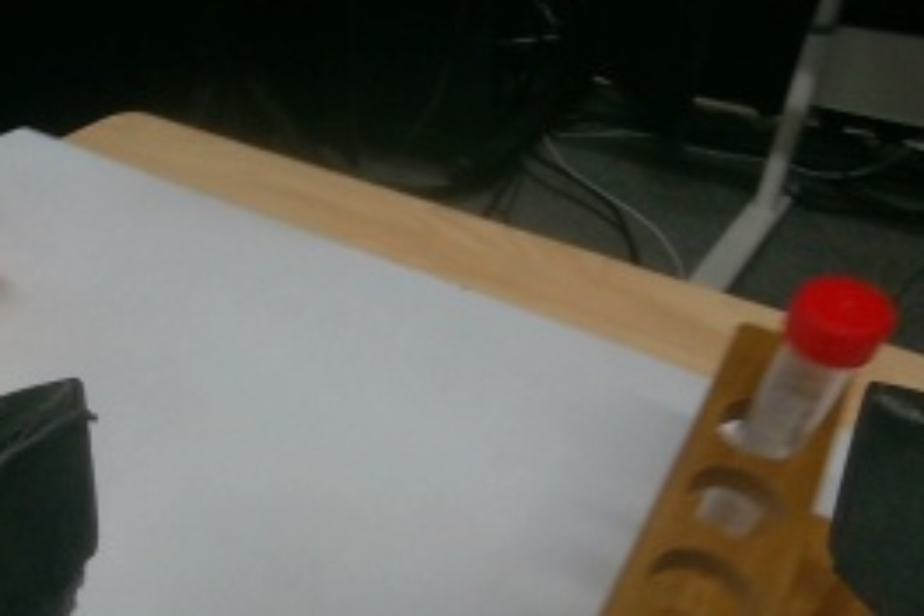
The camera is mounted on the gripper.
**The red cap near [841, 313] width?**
approximately 2.2 cm

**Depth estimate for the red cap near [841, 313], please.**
approximately 17.1 cm

